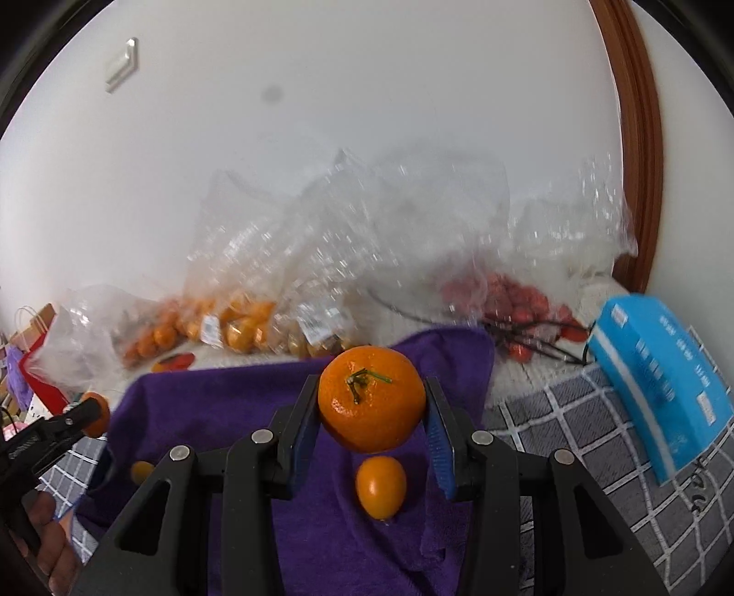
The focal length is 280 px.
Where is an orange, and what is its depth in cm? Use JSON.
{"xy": [371, 398], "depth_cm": 9.2}
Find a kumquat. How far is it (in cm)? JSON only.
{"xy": [380, 487], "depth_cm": 14.2}
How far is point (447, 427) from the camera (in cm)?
8.0
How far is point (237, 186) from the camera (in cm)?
24.1
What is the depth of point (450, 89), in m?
0.25
